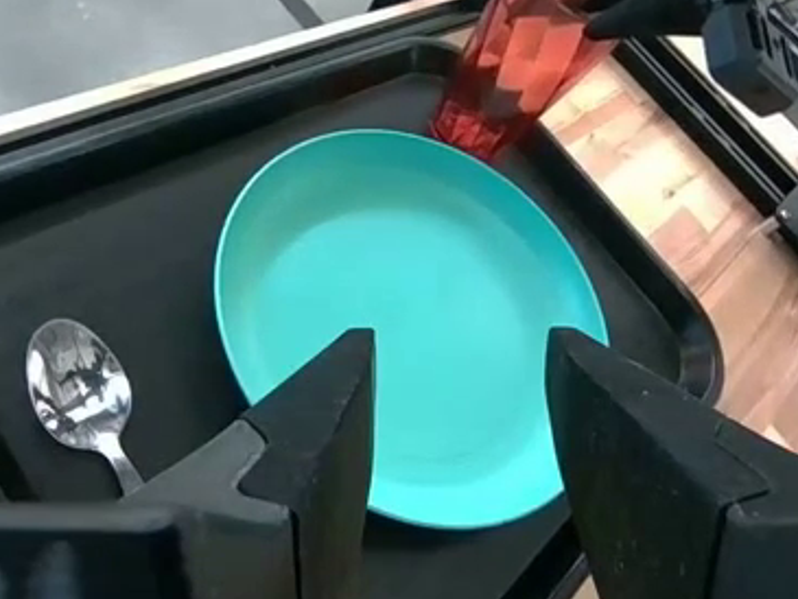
To reach the red cup, the black tray @ (73, 235) would have to move horizontally in the image, toward the right.
Seen from the camera, the offset of the spoon @ (77, 379) from the red cup @ (527, 51) is 232 mm left, 185 mm down and 114 mm back.
Vertical direction of the black tray @ (73, 235) from the red cup in the frame: down
